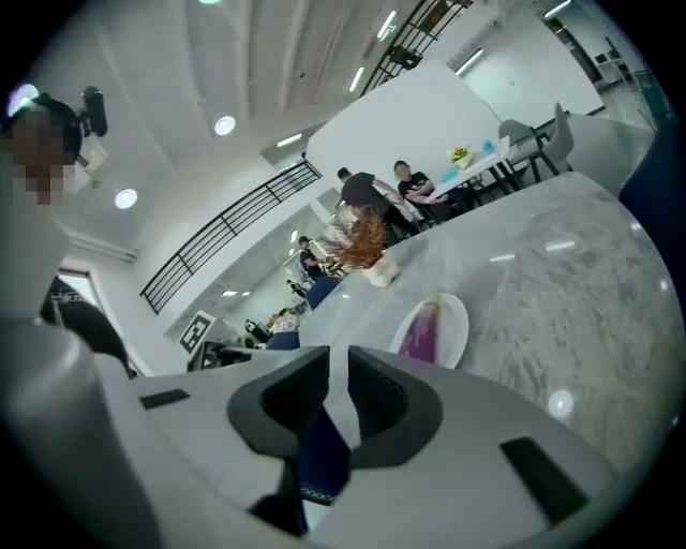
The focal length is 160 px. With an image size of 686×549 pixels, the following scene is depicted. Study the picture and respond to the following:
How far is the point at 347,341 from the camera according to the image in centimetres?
41.4

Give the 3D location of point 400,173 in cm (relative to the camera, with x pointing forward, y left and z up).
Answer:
(176.5, -73.1, 120.4)

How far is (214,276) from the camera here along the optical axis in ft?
11.728

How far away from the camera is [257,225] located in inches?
157.93

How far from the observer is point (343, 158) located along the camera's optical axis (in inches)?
142.43

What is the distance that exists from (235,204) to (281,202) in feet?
4.334

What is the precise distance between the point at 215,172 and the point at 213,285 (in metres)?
3.390

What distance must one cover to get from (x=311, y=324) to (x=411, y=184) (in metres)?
1.890

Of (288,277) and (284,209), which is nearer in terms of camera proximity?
(284,209)

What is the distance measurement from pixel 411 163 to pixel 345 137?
1.687 m

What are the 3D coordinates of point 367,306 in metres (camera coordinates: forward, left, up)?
(0.510, -0.083, -0.114)

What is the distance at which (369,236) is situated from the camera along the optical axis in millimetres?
459

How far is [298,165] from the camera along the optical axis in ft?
15.275

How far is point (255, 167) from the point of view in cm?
416.9

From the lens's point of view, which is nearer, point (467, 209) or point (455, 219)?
point (455, 219)

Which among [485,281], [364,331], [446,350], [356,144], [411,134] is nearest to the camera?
[446,350]

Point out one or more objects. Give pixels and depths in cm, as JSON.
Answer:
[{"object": "eggplant", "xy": [423, 331], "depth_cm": 21.6}, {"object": "plate", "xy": [456, 323], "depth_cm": 20.9}]

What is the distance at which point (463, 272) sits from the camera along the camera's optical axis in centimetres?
28.2
